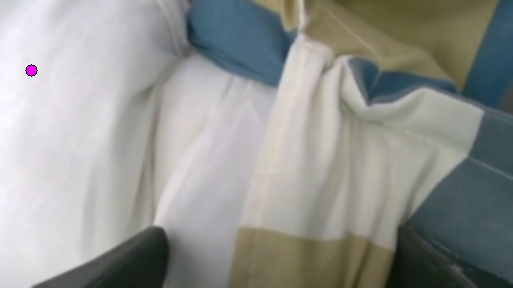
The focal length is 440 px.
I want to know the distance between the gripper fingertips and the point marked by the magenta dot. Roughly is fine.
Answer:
100 mm
